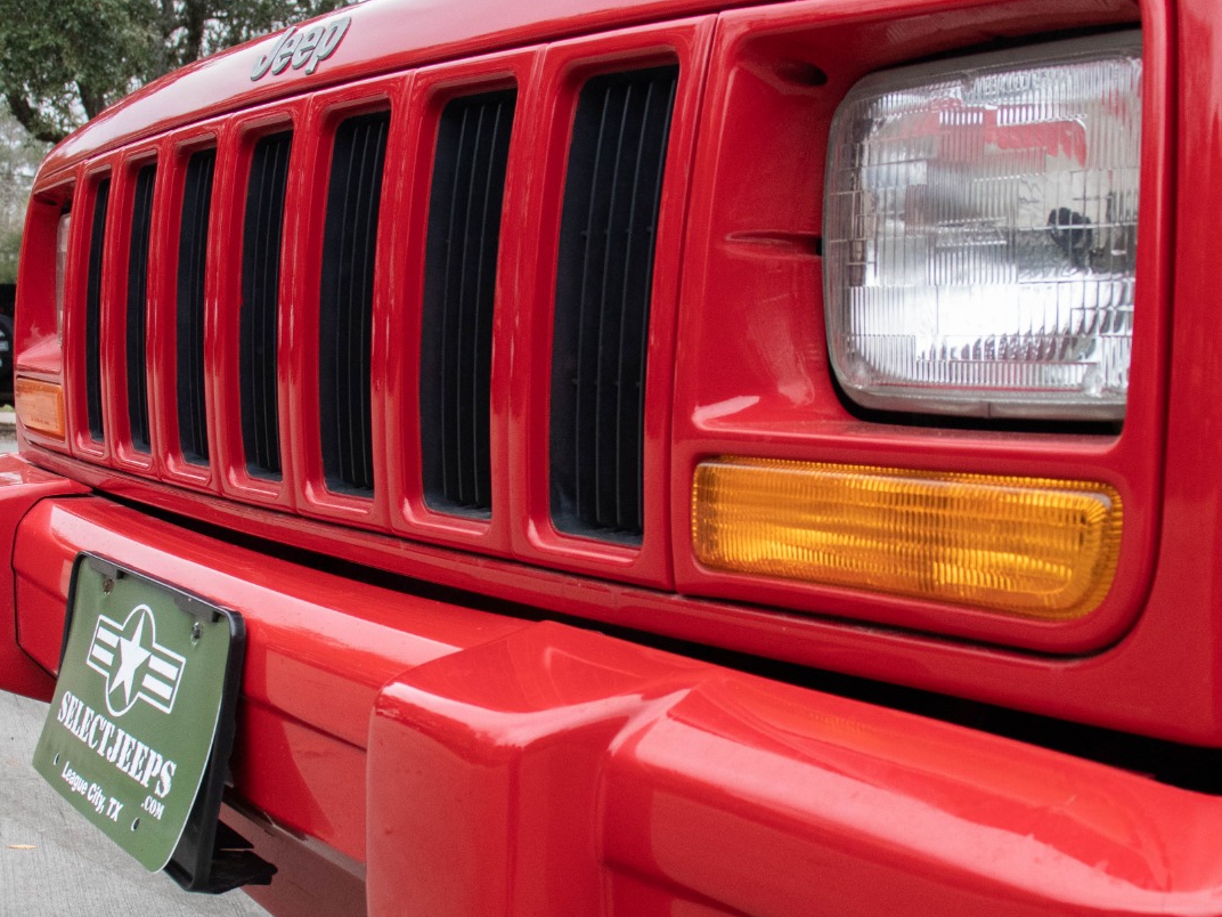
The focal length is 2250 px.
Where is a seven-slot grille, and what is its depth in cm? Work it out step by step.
Pixel: (420, 302)
Endpoints: (88, 319), (652, 284)
Apparent size = √((652 − 88)² + (319 − 284)²) = 565 px
Real size ≈ 27.0 cm
Distance = focal length × real size / apparent size = 2250 × 27.0 / 565 = 107.5 cm
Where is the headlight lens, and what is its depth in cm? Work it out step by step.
Pixel: (990, 232)
Endpoints: (941, 412), (1037, 43)
Apparent size = √((1037 − 941)² + (412 − 43)²) = 381 px
Real size ≈ 14.0 cm
Distance = focal length × real size / apparent size = 2250 × 14.0 / 381 = 82.7 cm
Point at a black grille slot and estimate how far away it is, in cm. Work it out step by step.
Pixel: (607, 300)
Endpoints: (588, 532), (624, 76)
Apparent size = √((624 − 588)² + (532 − 76)²) = 457 px
Real size ≈ 19.6 cm
Distance = focal length × real size / apparent size = 2250 × 19.6 / 457 = 96.5 cm
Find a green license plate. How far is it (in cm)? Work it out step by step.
Pixel: (143, 712)
Endpoints: (133, 571), (151, 869)
Apparent size = √((151 − 133)² + (869 − 571)²) = 299 px
Real size ≈ 15.5 cm
Distance = focal length × real size / apparent size = 2250 × 15.5 / 299 = 116.6 cm
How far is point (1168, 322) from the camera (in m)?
0.75
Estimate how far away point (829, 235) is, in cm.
89.1
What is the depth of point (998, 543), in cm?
79.8
